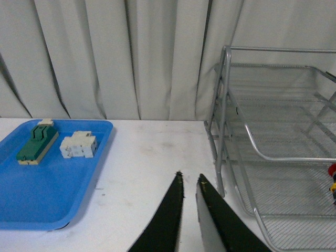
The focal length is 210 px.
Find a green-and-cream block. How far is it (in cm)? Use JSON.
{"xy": [37, 142], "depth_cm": 51.3}
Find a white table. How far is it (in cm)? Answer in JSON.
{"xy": [152, 157], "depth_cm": 52.4}
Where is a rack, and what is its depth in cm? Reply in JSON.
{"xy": [226, 104], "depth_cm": 41.7}
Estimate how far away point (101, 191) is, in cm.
43.3
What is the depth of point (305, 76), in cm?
54.3
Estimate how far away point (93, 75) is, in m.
0.560
